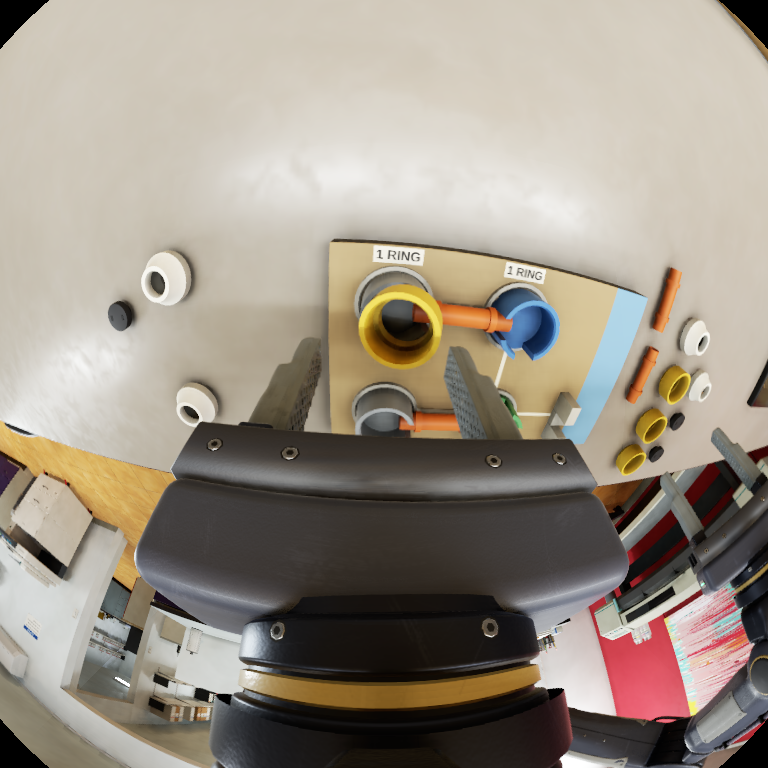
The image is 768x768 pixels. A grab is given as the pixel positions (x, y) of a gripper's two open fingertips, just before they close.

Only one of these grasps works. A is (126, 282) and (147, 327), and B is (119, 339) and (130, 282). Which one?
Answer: B

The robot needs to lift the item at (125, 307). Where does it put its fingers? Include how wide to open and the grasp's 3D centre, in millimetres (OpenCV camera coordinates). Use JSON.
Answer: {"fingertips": [[114, 291], [134, 334]], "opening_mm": 54, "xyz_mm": [-275, -75, 237]}

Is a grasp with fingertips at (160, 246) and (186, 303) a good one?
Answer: Yes

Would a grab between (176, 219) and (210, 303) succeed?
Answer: No

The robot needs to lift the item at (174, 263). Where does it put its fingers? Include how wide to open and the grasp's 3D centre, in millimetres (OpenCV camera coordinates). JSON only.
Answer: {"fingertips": [[160, 240], [185, 309]], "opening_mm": 70, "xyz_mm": [-190, -98, 219]}

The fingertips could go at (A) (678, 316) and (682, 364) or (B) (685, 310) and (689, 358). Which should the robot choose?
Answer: B

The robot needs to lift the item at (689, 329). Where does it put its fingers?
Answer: [[678, 357], [700, 310]]

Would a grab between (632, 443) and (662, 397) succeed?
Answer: No

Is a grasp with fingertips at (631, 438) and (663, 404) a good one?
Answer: Yes

